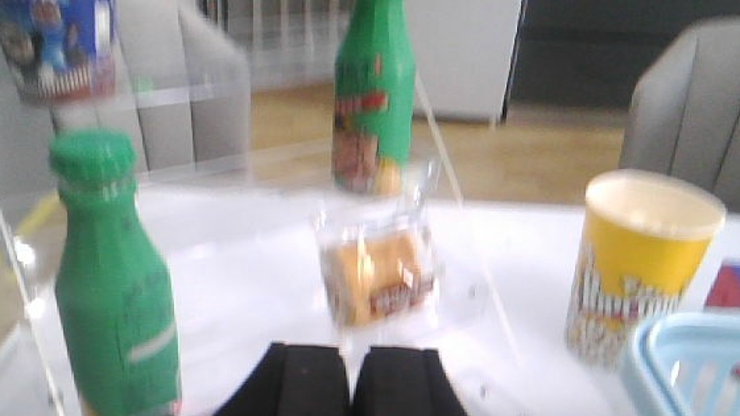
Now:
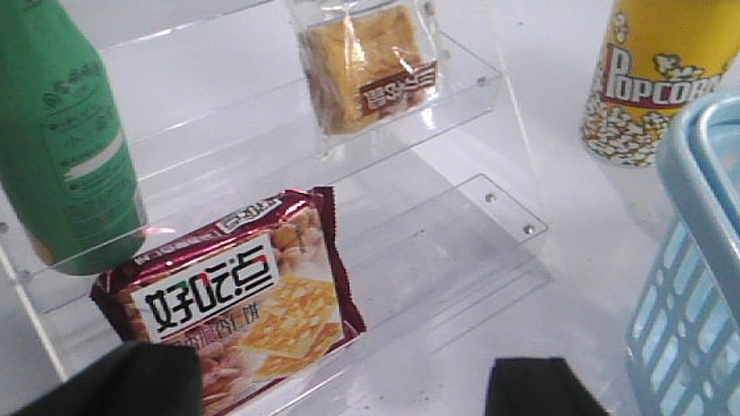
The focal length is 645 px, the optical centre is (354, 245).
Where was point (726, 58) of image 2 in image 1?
[682, 282]
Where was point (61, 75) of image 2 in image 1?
[139, 280]
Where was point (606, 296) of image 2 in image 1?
out of view
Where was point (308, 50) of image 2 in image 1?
[327, 260]
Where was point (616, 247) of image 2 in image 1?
out of view
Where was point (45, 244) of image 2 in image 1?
[96, 413]
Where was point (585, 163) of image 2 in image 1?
[569, 363]
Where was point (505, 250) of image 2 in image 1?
out of view
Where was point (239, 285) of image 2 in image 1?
out of view
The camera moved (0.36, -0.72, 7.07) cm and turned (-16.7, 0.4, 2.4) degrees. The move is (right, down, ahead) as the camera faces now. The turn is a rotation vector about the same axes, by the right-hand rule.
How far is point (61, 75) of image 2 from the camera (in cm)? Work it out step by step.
In image 1: (139, 280)
Lens distortion: small
Corrected for the turn = (139, 280) rotated by (16.7, -0.4, -2.4) degrees = (126, 98)
Parallax in x = 126 - 61 = 65 px
Pixels from centre = 126 - 354 = -228 px
Depth = (focal length · move right - pixels from centre · move ahead) / parallax = (645 · 0.36 - (-228) · 7.07) / 65 = (232.2 - (-1611.96)) / 65 = 1844.16 / 65 = 28.4 cm
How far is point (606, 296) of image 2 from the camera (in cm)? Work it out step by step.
In image 1: out of view, so can't triangulate
Depth by eye ≈ 49.8 cm
